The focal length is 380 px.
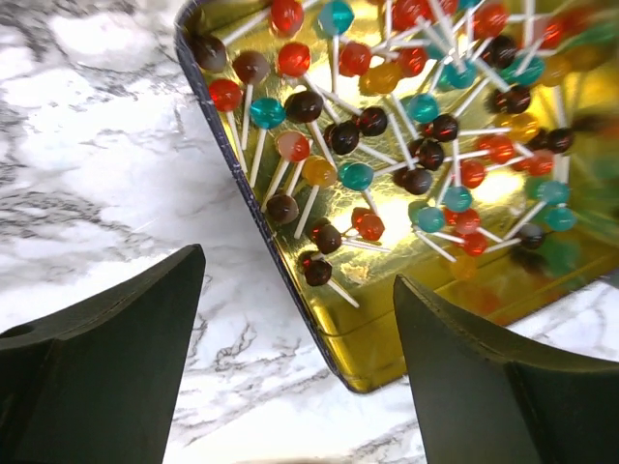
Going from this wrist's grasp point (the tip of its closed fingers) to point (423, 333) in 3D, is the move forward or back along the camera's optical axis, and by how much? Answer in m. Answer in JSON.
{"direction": "back", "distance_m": 0.036}

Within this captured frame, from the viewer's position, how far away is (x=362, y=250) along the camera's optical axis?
206 mm

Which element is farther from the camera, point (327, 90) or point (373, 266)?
point (373, 266)

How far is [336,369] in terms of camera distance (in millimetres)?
168

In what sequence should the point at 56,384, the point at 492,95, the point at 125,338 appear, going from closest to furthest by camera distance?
the point at 56,384
the point at 125,338
the point at 492,95

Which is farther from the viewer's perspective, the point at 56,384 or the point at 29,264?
the point at 29,264

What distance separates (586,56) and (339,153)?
12.5cm

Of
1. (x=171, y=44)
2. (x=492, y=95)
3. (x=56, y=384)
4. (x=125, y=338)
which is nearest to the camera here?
(x=56, y=384)

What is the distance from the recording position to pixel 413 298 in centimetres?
12.2

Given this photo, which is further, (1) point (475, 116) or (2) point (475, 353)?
(1) point (475, 116)

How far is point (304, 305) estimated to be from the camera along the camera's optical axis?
15.8cm

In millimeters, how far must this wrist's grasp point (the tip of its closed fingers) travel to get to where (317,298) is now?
65

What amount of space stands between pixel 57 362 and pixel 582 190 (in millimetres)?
250

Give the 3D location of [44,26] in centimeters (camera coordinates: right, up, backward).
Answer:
(-10.8, 8.5, -15.2)

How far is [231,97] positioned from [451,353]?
12.7 centimetres

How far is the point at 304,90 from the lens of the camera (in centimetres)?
17.2

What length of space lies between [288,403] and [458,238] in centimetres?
14.4

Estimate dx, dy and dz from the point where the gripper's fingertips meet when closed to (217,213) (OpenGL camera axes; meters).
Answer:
(-0.041, 0.031, -0.041)

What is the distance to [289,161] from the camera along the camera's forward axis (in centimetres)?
17.6

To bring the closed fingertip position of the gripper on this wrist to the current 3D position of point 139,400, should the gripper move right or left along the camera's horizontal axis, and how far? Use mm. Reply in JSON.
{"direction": "left", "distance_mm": 39}

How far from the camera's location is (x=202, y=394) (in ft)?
0.731

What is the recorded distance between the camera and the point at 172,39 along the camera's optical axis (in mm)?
162

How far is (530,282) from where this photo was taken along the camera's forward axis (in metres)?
0.197

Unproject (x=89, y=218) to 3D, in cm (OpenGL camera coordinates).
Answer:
(-10.6, 0.8, -17.9)

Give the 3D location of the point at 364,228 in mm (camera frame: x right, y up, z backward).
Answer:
(26, 4, -191)

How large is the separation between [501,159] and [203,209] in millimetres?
153

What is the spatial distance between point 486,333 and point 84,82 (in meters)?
0.180
